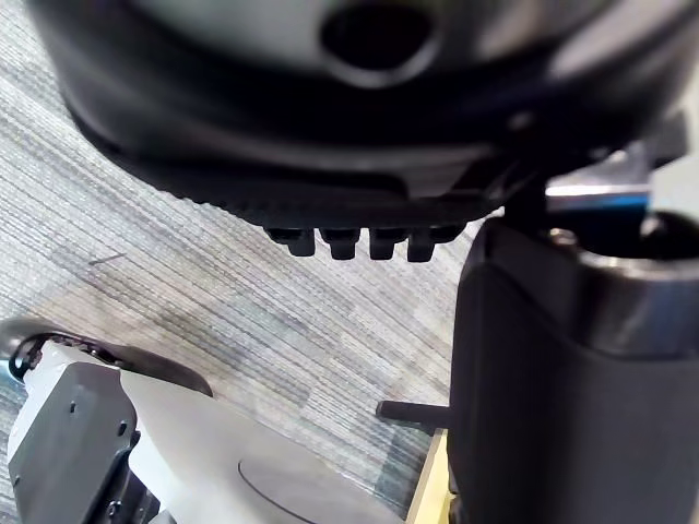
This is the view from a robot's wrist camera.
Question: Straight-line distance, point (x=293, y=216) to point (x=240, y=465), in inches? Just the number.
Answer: 3

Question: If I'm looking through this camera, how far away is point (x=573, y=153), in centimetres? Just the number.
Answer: 4

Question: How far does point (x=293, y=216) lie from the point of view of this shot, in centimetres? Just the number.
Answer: 7

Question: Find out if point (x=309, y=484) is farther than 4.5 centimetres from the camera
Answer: Yes

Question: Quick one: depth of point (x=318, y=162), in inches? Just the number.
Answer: 2

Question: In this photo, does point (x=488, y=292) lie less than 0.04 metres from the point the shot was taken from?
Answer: No

